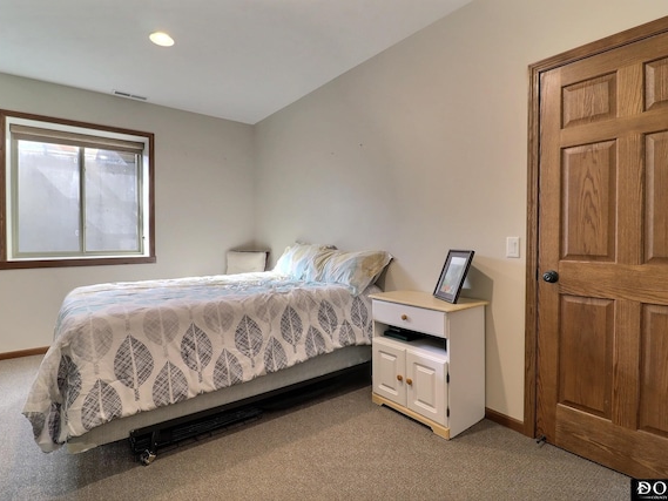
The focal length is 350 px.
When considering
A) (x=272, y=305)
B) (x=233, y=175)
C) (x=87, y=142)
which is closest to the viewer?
(x=272, y=305)

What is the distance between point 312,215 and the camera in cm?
381

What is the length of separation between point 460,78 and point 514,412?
84.5 inches

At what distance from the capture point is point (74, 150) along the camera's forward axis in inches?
151

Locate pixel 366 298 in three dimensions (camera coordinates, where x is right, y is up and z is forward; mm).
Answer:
(261, -381, 2793)

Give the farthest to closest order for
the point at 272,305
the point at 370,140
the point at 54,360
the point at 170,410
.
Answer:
the point at 370,140
the point at 272,305
the point at 170,410
the point at 54,360

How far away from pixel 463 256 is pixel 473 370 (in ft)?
2.31

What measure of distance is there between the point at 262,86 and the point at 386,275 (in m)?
2.28

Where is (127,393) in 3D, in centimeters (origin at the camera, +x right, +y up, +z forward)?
(-103, -71, 177)

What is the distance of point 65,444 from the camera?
1.85m

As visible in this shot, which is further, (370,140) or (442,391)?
(370,140)

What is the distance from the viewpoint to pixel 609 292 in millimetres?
1715

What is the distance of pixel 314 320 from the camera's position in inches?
97.9

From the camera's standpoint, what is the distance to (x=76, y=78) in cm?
341

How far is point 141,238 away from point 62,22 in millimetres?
2287

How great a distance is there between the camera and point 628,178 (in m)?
1.65

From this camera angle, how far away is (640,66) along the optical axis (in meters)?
1.60

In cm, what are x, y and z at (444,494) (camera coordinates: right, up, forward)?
(49, -109, 158)

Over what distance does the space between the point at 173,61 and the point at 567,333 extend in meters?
3.56

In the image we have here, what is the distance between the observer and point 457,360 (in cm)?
205

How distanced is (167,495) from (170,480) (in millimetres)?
110

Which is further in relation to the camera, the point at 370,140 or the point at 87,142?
the point at 87,142

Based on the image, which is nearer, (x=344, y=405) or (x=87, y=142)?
(x=344, y=405)
